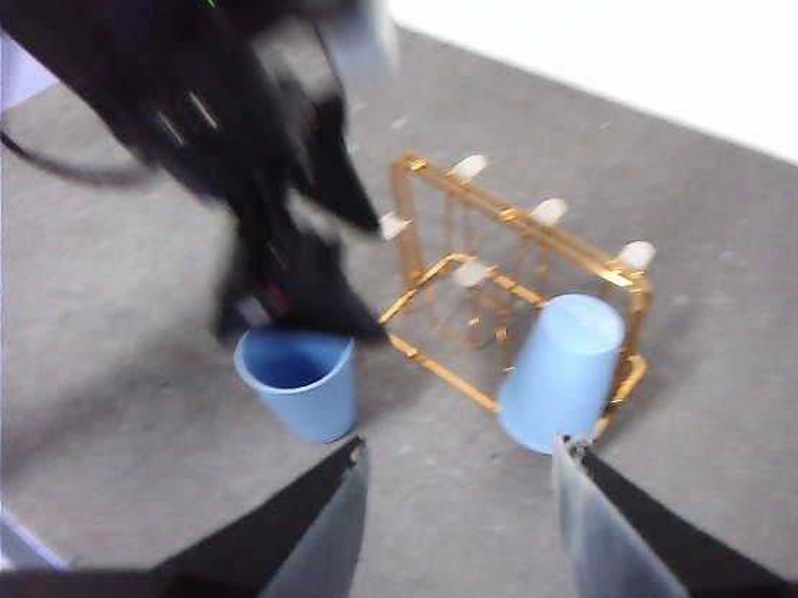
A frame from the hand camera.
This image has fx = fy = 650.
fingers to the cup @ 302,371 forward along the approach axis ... 38 centimeters.
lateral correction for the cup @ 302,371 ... Left.
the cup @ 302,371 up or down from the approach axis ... Down.
